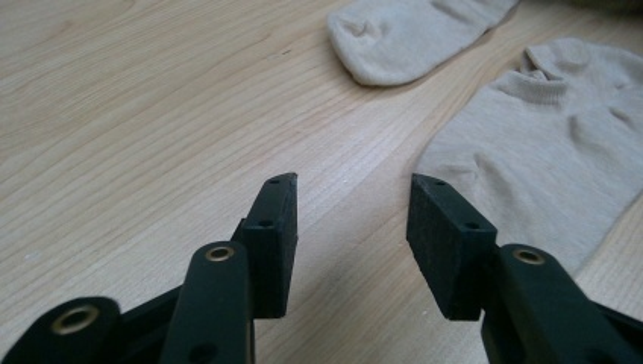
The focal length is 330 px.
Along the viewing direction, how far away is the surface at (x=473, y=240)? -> 7.1 cm
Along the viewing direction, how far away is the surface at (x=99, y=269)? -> 13.0 cm
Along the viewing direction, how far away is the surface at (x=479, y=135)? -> 16.7 cm
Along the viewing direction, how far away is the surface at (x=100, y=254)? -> 13.3 cm
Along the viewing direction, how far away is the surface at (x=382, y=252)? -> 13.6 cm
